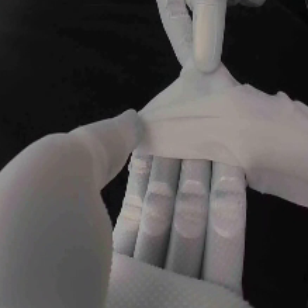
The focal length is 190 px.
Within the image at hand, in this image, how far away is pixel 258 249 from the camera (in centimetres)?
53.5

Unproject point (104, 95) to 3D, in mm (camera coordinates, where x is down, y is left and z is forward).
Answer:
(-163, 161, 625)

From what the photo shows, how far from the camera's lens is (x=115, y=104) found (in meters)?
0.616

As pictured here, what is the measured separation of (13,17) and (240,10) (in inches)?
43.44

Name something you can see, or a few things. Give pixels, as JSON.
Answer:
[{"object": "mask", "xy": [258, 144]}]

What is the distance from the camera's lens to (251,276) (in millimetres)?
519

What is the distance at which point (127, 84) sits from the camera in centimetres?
63.0

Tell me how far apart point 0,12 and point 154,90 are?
3.347ft

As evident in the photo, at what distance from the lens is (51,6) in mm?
739

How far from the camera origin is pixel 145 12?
27.57 inches

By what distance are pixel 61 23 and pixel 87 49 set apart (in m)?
0.212

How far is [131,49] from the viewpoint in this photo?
66.1 cm

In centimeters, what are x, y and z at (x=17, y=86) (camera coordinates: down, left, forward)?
(-24.3, 55.7, 64.6)

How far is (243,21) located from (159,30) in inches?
13.71

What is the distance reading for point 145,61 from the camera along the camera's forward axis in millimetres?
649
